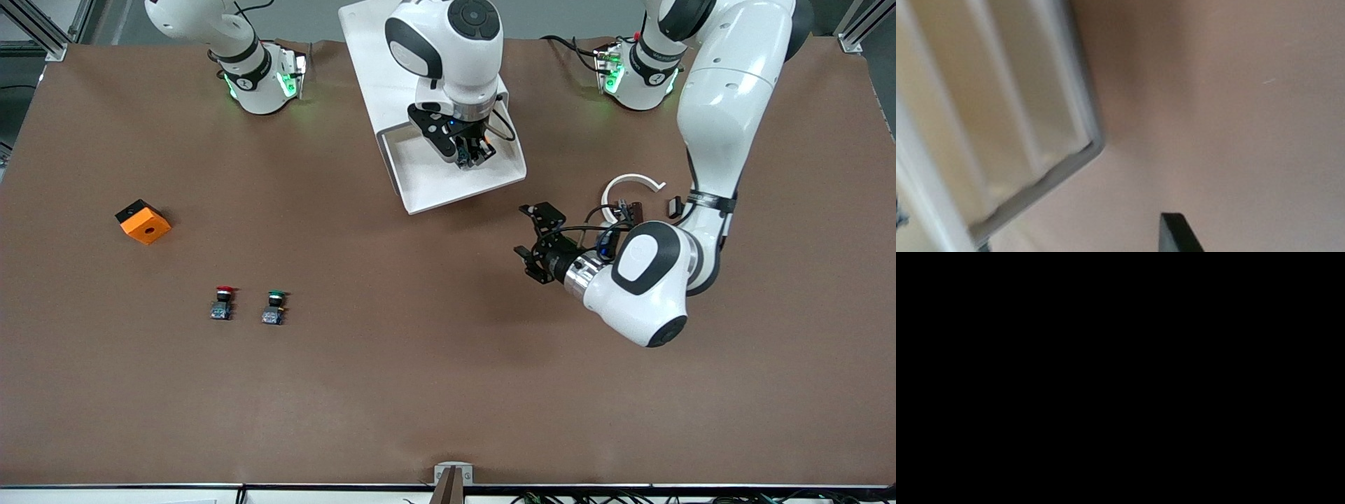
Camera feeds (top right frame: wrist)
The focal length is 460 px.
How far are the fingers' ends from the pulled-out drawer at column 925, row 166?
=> 0.160 meters
